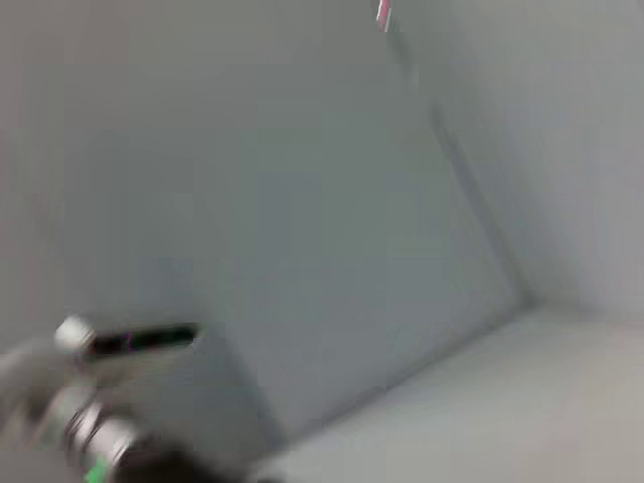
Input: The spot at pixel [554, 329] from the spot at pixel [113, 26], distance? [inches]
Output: 29.3 inches
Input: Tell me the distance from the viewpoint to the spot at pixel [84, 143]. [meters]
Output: 0.884 meters
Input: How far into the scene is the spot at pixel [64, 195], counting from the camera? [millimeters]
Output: 886 millimeters
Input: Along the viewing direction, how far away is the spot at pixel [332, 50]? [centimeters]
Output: 89.9 centimeters
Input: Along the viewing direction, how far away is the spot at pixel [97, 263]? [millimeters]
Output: 894 millimeters
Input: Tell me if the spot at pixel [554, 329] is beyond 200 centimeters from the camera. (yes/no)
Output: no
